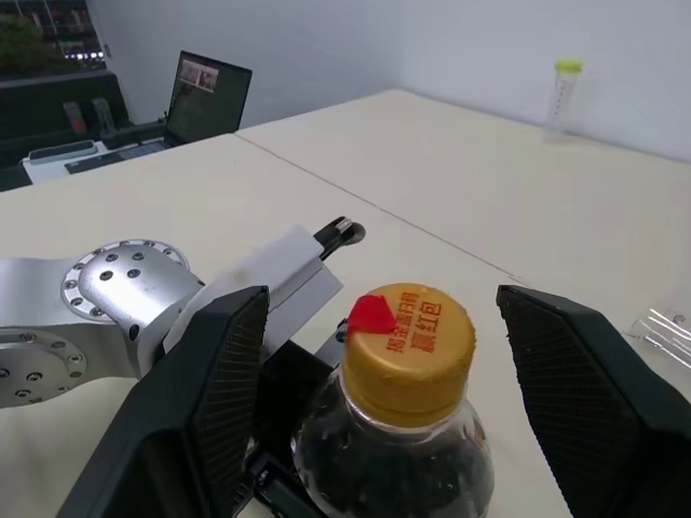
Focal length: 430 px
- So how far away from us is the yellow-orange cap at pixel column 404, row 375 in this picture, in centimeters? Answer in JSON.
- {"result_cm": 8}
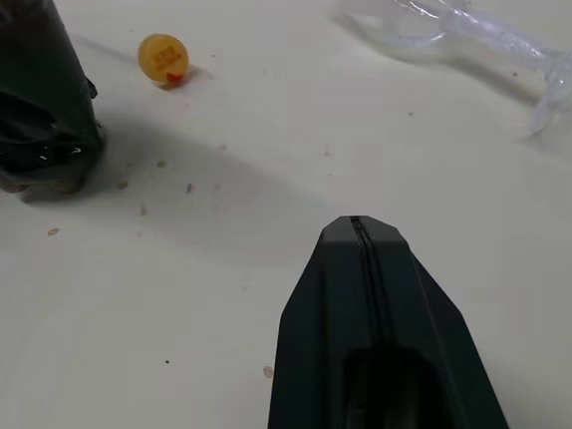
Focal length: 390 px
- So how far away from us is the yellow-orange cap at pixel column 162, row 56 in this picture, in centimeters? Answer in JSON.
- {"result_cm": 24}
